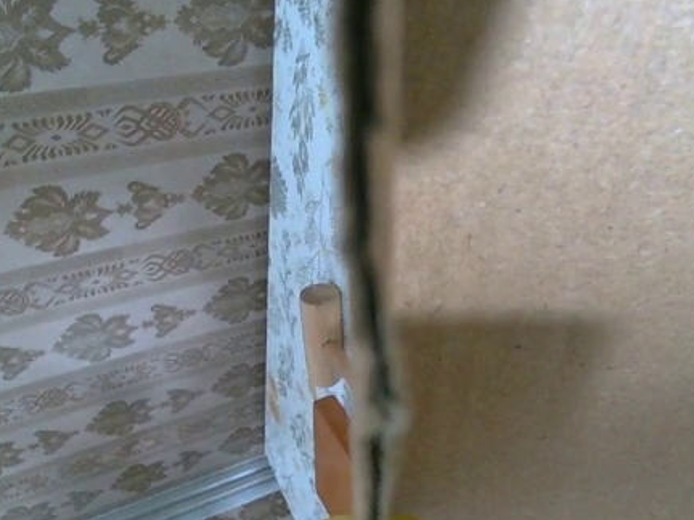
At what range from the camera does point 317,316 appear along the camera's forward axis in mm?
416

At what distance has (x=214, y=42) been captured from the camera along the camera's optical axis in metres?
0.43

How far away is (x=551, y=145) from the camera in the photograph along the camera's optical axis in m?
0.10

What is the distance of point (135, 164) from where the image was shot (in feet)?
1.53

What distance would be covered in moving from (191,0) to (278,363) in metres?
0.35

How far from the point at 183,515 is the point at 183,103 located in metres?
0.59

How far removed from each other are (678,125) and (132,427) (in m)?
0.69

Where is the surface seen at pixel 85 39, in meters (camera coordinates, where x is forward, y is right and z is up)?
(0.391, -0.157, 0.133)

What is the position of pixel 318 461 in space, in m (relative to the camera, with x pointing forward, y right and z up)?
(0.514, -0.023, -0.169)

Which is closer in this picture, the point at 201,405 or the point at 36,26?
the point at 36,26

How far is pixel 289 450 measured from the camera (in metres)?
0.69

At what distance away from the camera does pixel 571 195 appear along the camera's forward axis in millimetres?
104

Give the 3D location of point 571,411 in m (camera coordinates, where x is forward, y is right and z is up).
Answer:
(0.122, 0.045, -0.030)

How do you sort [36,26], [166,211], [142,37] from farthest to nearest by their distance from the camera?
[166,211], [142,37], [36,26]

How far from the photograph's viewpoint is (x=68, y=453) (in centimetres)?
67.1

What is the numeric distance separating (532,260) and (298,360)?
0.47 metres

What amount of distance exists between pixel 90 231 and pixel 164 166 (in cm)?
7.9

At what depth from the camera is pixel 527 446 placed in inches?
4.93

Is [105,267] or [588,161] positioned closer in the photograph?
[588,161]

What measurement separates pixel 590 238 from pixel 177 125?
0.40 m

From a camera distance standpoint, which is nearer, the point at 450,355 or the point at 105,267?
the point at 450,355

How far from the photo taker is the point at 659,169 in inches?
3.99

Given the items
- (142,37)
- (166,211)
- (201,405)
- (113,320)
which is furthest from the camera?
(201,405)
